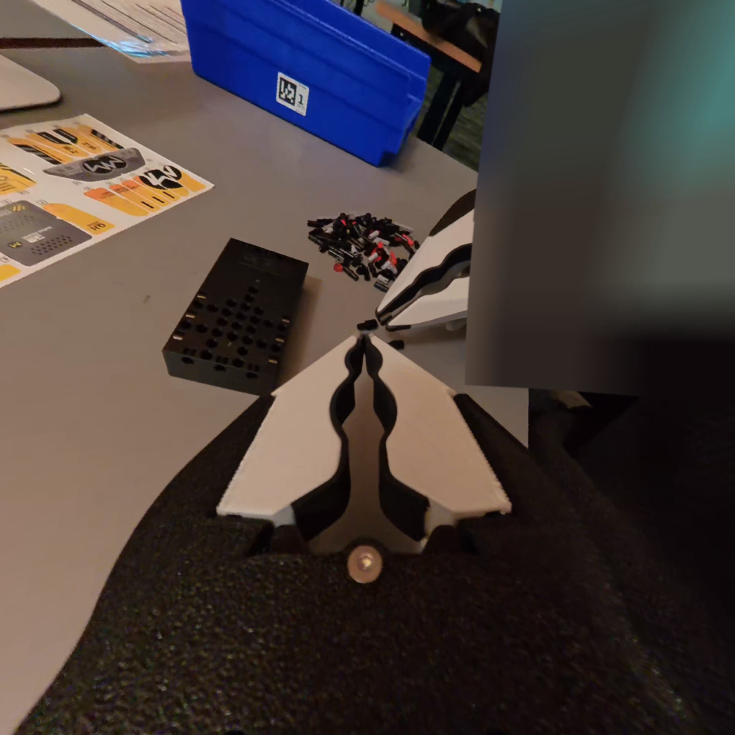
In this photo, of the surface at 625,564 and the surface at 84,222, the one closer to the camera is the surface at 625,564.
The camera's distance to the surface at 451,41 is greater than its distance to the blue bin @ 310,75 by 33.8 inches.
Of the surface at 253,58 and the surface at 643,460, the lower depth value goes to the surface at 643,460.
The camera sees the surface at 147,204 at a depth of 9.5 inches.
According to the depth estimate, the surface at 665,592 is 6.1 inches from the camera.
